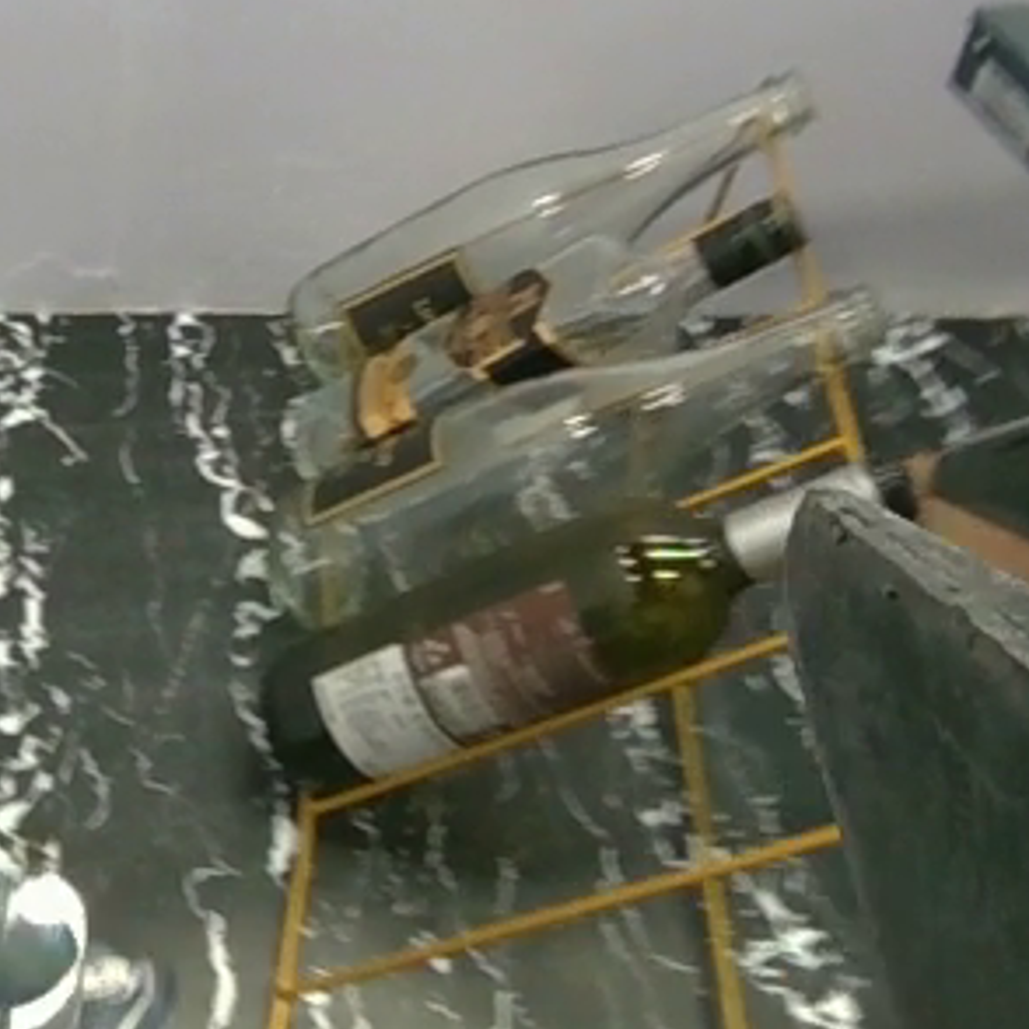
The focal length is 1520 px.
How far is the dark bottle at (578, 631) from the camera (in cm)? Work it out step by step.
Real span ≈ 7.0 cm
Endpoints: (539, 532), (604, 698)
Apparent span = √((604 - 539)² + (698 - 532)²) = 178 px
Depth = focal length × real span / apparent span = 1520 × 7.0 / 178 = 59.8 cm
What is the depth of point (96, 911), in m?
0.63
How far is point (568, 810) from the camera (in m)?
0.71
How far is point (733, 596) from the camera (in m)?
0.59
